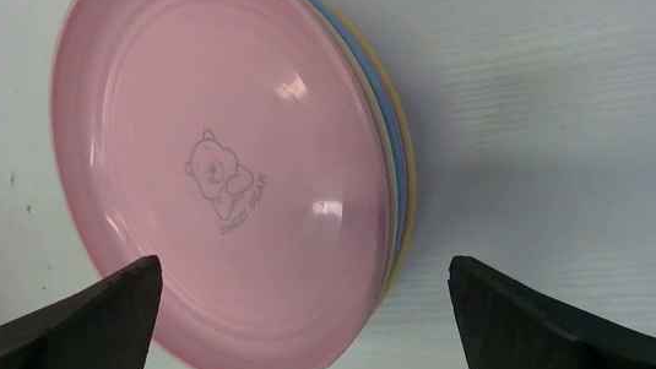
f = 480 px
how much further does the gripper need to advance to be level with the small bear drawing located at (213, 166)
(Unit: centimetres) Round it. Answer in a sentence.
To be level with the small bear drawing located at (213, 166), the gripper must still advance 8 cm.
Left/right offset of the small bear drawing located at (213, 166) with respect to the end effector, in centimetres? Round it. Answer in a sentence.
The left-right offset of the small bear drawing located at (213, 166) with respect to the end effector is 4 cm to the left.
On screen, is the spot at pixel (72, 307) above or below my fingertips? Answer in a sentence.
The spot at pixel (72, 307) appears below the fingertips in the image.
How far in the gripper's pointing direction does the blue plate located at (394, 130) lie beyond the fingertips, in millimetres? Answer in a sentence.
The approach-axis offset between the TCP and the blue plate located at (394, 130) is 58 mm.
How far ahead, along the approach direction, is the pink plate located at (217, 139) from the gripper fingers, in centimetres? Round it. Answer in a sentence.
Looking down the gripper's axis, the fingertips are behind the pink plate located at (217, 139) by 9 cm.
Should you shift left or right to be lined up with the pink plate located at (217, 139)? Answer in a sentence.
Measured against the claw, the pink plate located at (217, 139) lies left.
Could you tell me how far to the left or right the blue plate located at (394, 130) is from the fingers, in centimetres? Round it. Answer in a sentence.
The lateral shift required before the jaws line up with the blue plate located at (394, 130) is 3 cm to the right.
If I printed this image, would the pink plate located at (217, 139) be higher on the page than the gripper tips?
Yes.
